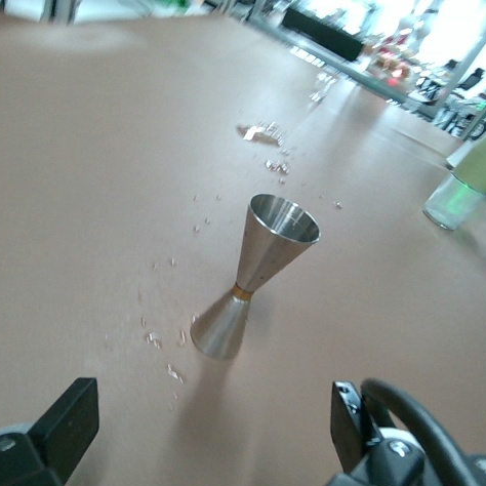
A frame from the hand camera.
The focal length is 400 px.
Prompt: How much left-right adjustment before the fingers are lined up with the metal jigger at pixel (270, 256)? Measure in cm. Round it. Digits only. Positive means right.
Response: +3

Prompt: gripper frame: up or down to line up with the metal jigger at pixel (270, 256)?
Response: up

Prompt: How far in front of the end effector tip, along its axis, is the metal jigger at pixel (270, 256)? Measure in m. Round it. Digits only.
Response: 0.07

